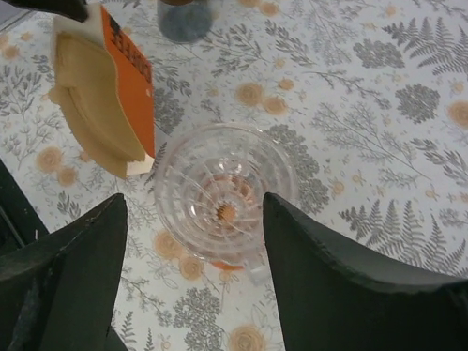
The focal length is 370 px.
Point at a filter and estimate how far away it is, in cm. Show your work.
Pixel: (217, 172)
Endpoints: (187, 248), (258, 129)
Size in pixels = sqrt((258 - 187)^2 + (248 - 129)^2) = 139 px
Physical size: about 11.0 cm
Distance from the camera = focal length * physical size / size in pixels = 370 * 11.0 / 139 = 29.3 cm
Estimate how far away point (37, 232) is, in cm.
49.9
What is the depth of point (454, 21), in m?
0.54
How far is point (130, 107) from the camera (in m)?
0.39
